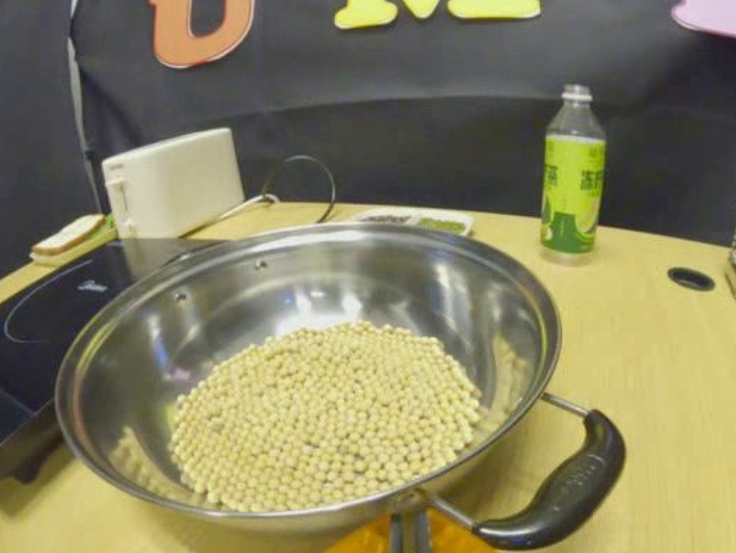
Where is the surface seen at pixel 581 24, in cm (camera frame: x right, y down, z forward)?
(32.1, -47.9, 55.8)

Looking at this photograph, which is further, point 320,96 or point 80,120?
point 80,120

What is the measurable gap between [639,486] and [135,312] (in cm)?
32.8

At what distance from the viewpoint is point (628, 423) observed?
224 millimetres

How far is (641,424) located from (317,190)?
739 mm

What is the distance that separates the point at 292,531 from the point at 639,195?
723 mm

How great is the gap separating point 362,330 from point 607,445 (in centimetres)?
20.1

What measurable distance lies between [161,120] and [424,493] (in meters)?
1.007

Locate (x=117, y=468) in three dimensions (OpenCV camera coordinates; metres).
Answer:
(-0.119, 0.094, 0.167)

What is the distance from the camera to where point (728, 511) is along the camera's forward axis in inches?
5.68

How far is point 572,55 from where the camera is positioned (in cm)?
58.5

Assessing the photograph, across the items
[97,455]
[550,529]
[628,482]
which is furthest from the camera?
[628,482]

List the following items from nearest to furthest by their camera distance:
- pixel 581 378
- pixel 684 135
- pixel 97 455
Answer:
pixel 97 455 < pixel 581 378 < pixel 684 135

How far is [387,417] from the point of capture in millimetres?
233

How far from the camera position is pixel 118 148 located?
929 mm

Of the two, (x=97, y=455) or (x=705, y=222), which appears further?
(x=705, y=222)

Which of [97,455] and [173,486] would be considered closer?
[97,455]

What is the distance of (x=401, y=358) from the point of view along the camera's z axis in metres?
0.279

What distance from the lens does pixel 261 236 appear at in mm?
339

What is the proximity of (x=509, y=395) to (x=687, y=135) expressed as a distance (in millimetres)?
639

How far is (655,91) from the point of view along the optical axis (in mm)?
546

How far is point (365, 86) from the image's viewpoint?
740 mm

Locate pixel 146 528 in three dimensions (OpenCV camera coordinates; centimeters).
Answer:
(-12.2, 14.3, 18.1)
